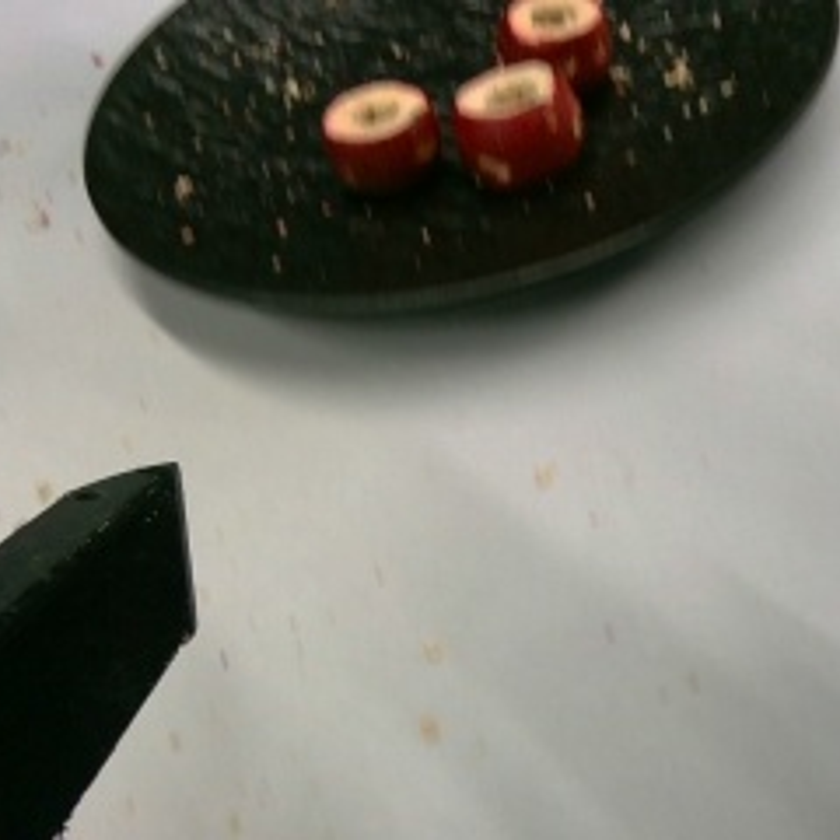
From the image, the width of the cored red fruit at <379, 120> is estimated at twenty-seven millimetres.
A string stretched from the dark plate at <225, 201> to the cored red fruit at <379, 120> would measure forty-six millimetres.
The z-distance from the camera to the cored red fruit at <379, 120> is one hundred eighty-seven millimetres.
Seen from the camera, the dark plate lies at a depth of one hundred ninety-seven millimetres.
